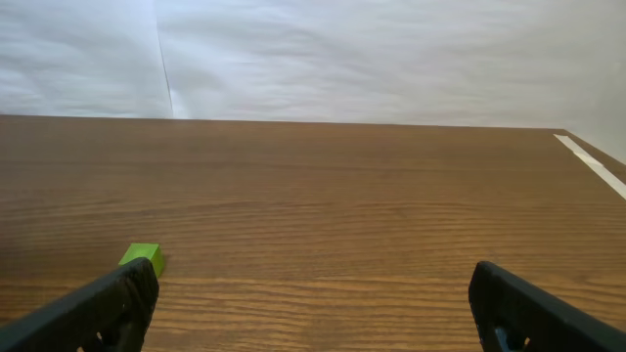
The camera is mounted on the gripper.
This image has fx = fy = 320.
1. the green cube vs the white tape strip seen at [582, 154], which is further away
the white tape strip
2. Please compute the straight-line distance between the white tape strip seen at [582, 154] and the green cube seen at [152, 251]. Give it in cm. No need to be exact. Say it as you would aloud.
seventy centimetres
